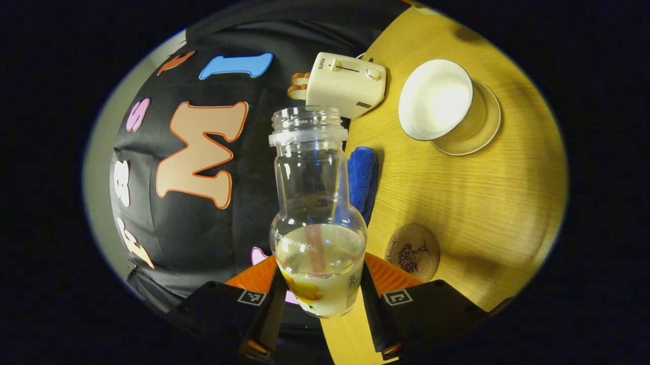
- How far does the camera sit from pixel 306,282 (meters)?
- ~0.082 m
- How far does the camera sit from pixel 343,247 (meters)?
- ~0.082 m
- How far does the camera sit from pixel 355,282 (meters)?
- ~0.093 m
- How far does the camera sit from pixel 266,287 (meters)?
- ~0.076 m
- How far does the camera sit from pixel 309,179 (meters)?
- ~0.076 m
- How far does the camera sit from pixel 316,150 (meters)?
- ~0.073 m
